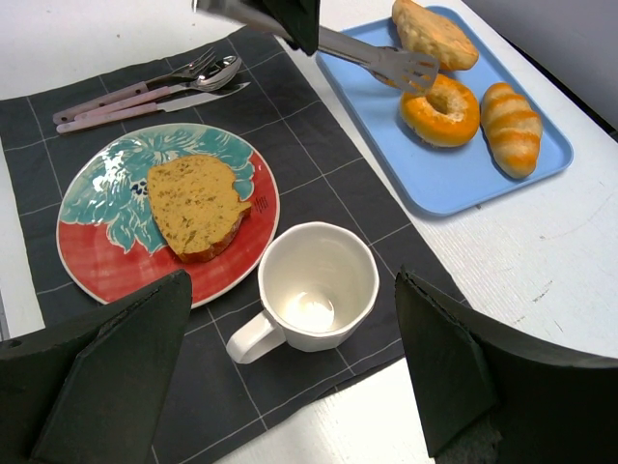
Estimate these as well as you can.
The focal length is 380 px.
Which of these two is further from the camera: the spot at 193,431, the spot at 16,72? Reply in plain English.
The spot at 16,72 is more distant.
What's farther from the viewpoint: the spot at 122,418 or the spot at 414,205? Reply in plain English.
The spot at 414,205 is the farther one.
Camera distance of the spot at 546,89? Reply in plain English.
Estimated at 505 mm.
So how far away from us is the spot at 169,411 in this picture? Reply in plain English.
Roughly 316 mm from the viewpoint.
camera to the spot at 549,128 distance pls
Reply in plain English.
468 mm from the camera.
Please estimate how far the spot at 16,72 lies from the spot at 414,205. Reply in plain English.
Estimated: 530 mm.
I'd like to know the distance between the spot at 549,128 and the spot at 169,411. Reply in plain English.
They're about 528 mm apart.
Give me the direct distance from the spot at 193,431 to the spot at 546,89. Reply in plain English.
Best guess: 584 mm.
